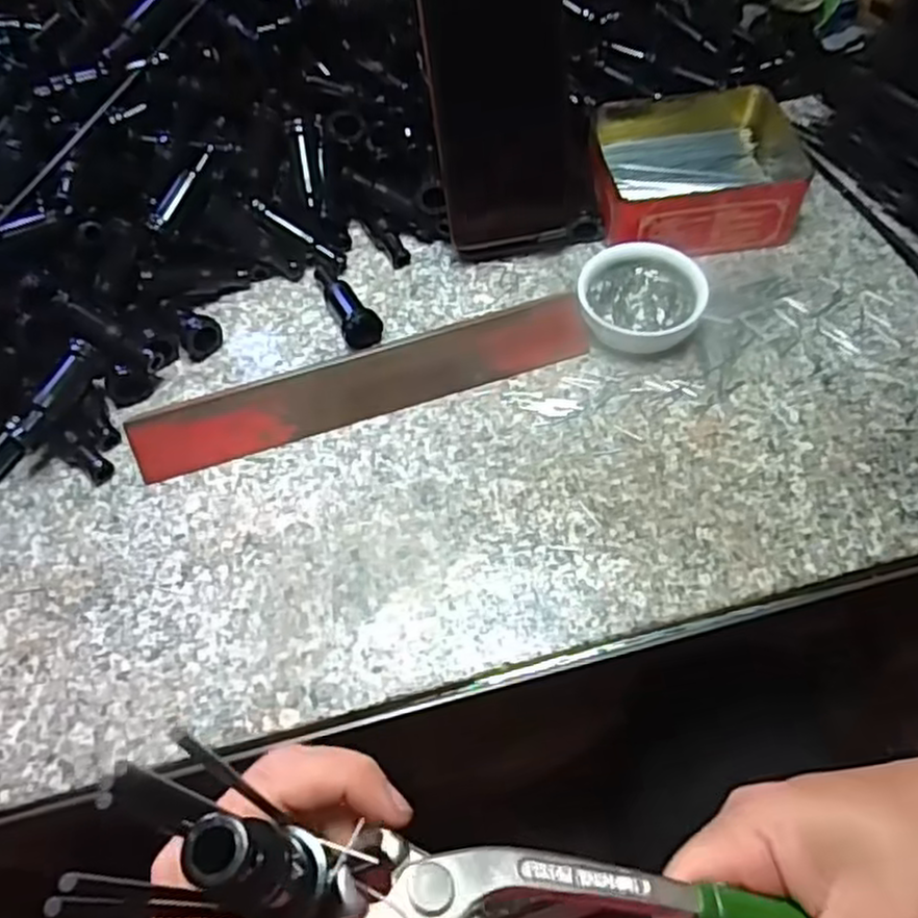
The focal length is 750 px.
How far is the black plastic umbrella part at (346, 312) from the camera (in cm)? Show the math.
Edge pixels: (323, 264), (363, 350)
True span ≈ 5.8 cm
Apparent span = √((363 − 323)² + (350 − 264)²) = 95 px
Distance = focal length × true span / apparent span = 750 × 5.8 / 95 = 45.8 cm
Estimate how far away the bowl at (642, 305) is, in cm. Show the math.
Edge pixels: (575, 292), (709, 292)
True span ≈ 7.8 cm
Apparent span = 709 − 575 = 134 px
Distance = focal length × true span / apparent span = 750 × 7.8 / 134 = 43.7 cm
